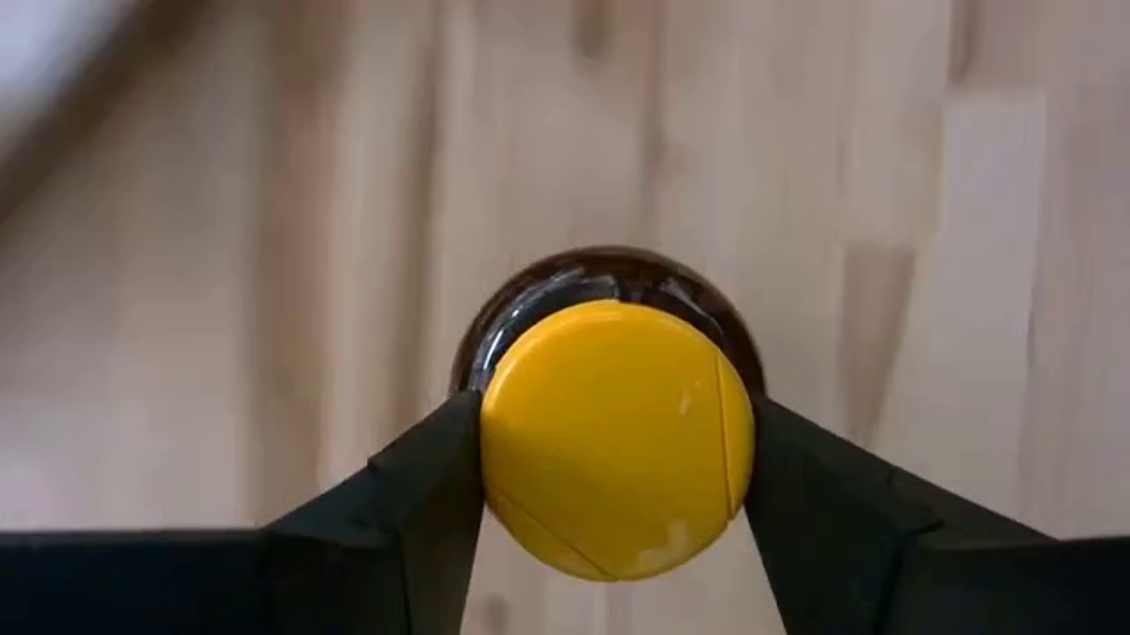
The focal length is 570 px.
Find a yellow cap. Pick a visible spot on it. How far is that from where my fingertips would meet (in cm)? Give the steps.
Where the fingertips would meet: at (621, 422), depth ≈ 11.0 cm
Yellow cap: at (618, 413), depth ≈ 8.6 cm
Ahead = object depth - fingertip depth = 8.6 - 11.0 = -2.4 cm
Right of the fingertips ≈ -0.3 cm
Down from the fingertips ≈ -0.5 cm
Distance = √(ahead² + right² + down²) = √((-2.4)² + (-0.3)² + (-0.5)²) = 2.5 cm
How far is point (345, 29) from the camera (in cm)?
24.8
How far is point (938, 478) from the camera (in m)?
0.25
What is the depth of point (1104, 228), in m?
0.24
